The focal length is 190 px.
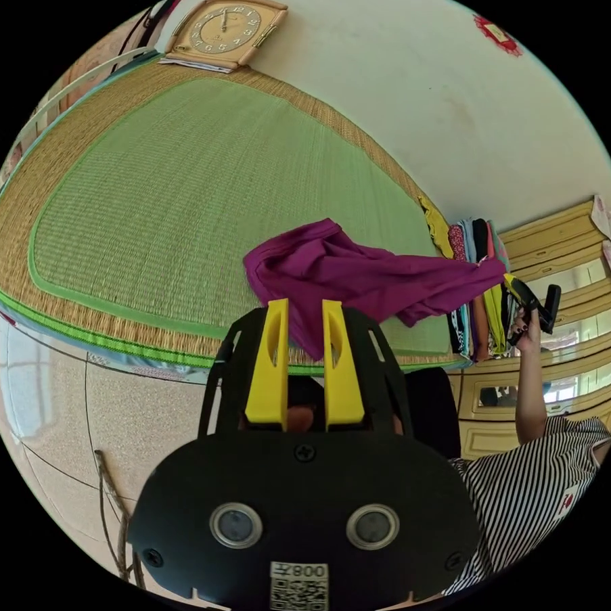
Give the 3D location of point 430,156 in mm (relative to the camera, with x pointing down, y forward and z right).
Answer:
(-897, 783, 752)

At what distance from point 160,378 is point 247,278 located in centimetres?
71.6

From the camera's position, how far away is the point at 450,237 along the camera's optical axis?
3.590 feet

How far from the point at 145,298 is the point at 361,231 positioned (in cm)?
50.9

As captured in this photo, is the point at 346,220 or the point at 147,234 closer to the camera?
the point at 147,234

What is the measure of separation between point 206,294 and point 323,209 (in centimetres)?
33.3

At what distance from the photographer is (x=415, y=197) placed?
0.908m

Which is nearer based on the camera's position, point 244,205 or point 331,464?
point 331,464

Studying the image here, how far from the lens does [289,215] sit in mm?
360

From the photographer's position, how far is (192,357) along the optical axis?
0.217 metres

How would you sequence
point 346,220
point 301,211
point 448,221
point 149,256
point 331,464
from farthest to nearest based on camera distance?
point 448,221 → point 346,220 → point 301,211 → point 149,256 → point 331,464

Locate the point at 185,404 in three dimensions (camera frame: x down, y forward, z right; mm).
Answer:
(428, 660, -518)

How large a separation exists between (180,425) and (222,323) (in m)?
0.755

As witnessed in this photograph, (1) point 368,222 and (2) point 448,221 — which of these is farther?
(2) point 448,221

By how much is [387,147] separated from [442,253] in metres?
0.701

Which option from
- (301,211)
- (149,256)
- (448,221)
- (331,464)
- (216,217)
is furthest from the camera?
(448,221)

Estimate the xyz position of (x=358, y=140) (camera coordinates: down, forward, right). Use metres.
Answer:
(-0.772, 0.672, 0.250)

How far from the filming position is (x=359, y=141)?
2.213ft

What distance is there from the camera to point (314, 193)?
42.2 cm

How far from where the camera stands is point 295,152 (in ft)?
1.373

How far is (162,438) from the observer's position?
0.562 meters

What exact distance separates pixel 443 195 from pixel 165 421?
2.103 m

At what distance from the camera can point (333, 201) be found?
0.455 metres
